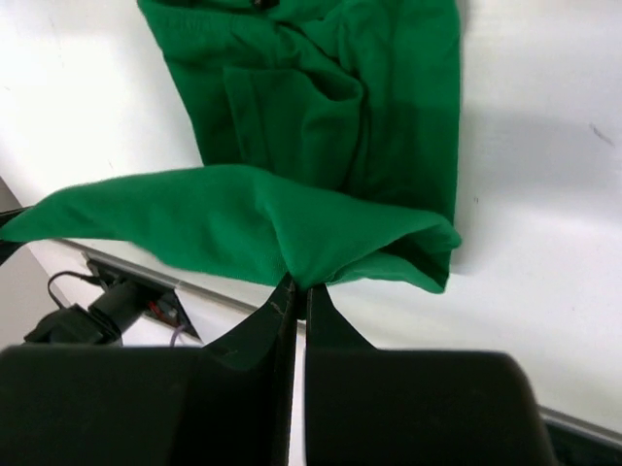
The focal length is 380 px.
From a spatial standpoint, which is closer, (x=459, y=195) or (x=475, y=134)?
(x=475, y=134)

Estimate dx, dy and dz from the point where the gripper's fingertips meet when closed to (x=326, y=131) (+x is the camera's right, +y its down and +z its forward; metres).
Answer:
(0.010, -0.081, 0.088)

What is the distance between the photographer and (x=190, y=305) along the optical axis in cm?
51.9

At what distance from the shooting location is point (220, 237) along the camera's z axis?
0.503 feet

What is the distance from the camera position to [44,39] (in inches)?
13.37

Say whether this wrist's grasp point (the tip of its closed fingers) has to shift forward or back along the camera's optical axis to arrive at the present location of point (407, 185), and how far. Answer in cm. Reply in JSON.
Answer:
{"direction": "forward", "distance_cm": 9.5}

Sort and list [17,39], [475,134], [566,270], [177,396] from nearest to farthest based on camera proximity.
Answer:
[177,396] → [475,134] → [566,270] → [17,39]

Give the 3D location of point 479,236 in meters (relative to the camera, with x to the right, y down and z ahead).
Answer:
(0.107, 0.004, 0.254)

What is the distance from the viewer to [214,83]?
254 mm

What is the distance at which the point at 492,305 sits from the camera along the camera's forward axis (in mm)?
285

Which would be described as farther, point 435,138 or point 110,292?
point 110,292

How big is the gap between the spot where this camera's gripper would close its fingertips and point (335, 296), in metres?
0.224

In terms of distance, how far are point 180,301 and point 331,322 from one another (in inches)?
18.93

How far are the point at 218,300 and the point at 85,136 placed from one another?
0.781 feet

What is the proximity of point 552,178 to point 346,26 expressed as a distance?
0.140 m

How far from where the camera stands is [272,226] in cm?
14.2

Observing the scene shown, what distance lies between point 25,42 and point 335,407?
46.7 cm

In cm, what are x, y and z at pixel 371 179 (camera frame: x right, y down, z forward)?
(3.4, -3.4, 25.3)

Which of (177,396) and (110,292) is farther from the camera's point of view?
(110,292)

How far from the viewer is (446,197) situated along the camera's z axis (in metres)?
0.237

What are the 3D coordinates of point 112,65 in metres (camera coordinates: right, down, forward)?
(-0.175, -0.139, 0.319)

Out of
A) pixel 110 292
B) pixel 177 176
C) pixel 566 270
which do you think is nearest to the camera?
pixel 177 176

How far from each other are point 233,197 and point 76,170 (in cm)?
40.8

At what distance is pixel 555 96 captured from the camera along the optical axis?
0.613 feet

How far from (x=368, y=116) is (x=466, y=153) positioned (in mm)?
62

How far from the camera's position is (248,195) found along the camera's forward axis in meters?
0.150

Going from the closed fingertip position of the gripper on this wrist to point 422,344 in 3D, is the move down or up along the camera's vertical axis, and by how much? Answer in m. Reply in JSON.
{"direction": "down", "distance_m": 0.086}
